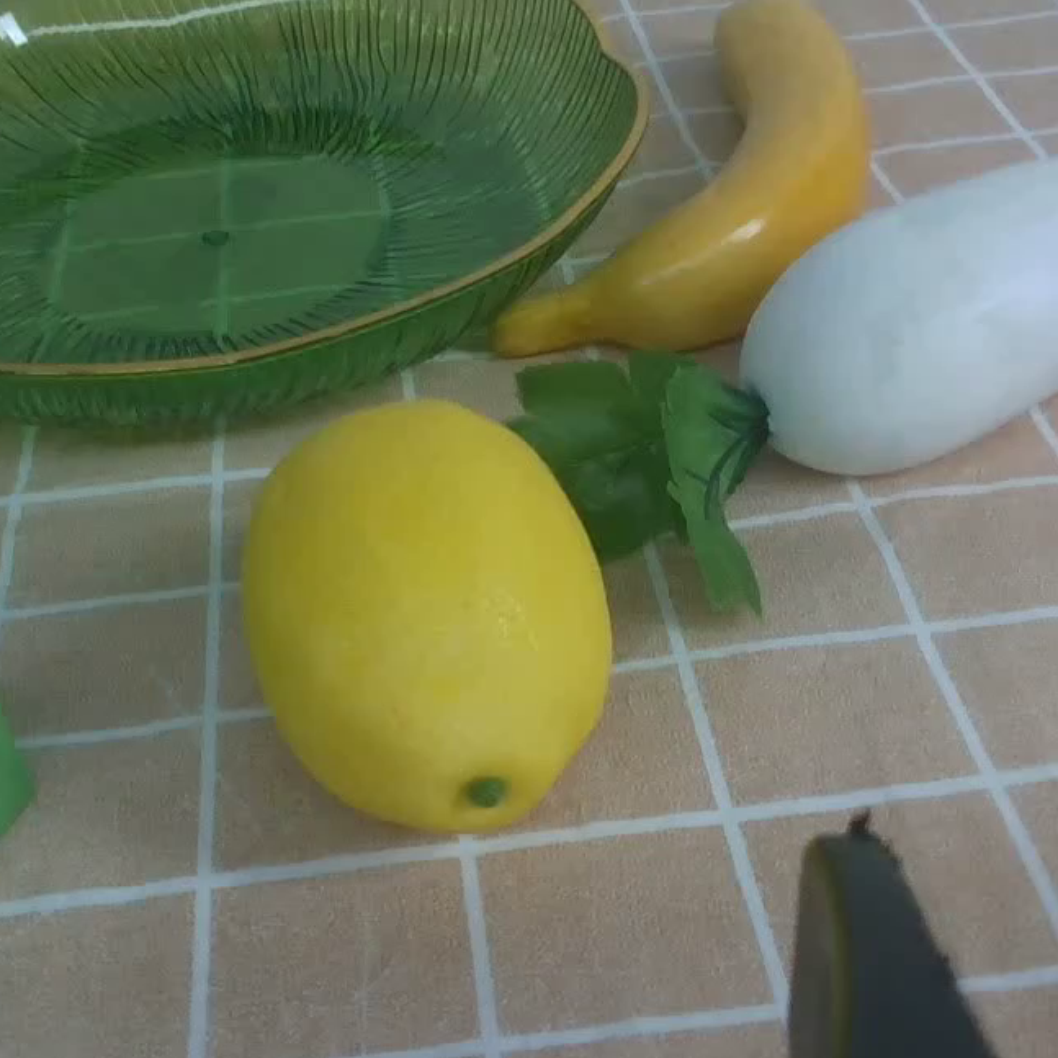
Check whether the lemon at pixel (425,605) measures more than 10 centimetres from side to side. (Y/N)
N

